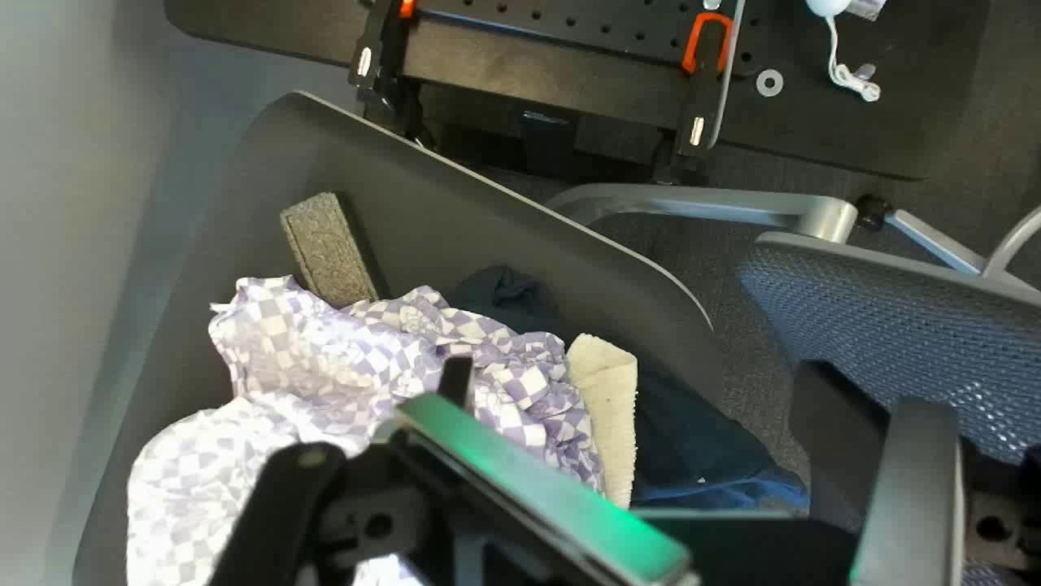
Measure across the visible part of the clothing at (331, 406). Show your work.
True size ≈ 34.2 cm
Edges: (142, 450), (563, 353)
Size in the image = √((563 − 142)² + (450 − 353)²) = 432 px
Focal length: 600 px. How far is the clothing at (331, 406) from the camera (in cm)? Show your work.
Distance from the camera = focal length × true size / size in the image = 600 × 34.2 / 432 = 47.5 cm
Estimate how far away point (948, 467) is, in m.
0.10
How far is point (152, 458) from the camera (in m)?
0.47
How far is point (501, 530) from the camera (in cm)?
8.7
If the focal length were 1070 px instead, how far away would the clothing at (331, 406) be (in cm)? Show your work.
Distance from the camera = focal length × true size / size in the image = 1070 × 34.2 / 432 = 84.7 cm
